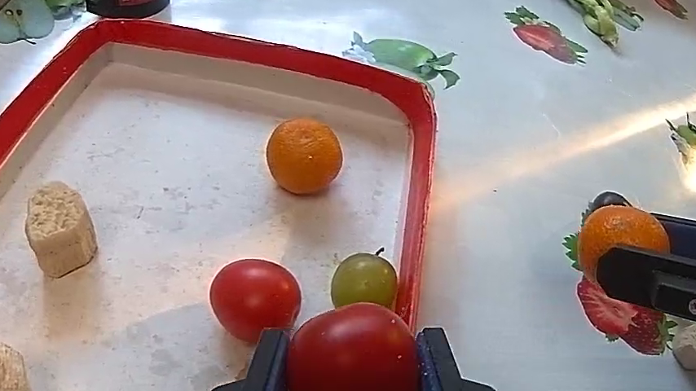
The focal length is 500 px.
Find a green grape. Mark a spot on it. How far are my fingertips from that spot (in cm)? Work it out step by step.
Where the fingertips would meet: at (349, 344), depth ≈ 13.1 cm
Green grape: at (364, 280), depth ≈ 19.0 cm
Ahead = object depth − fingertip depth = 19.0 − 13.1 = 5.9 cm
Right of the fingertips ≈ 0.6 cm
Down from the fingertips ≈ -0.9 cm
Distance = √(ahead² + right² + down²) = √(5.9² + 0.6² + (-0.9)²) = 6.0 cm
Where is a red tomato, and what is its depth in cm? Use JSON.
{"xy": [353, 371], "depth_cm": 10.5}
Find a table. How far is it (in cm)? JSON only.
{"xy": [539, 134], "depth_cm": 30.7}
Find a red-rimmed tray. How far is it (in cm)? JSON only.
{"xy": [421, 185], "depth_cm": 22.9}
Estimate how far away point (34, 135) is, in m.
0.224
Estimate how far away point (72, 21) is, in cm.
30.7
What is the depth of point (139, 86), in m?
0.268
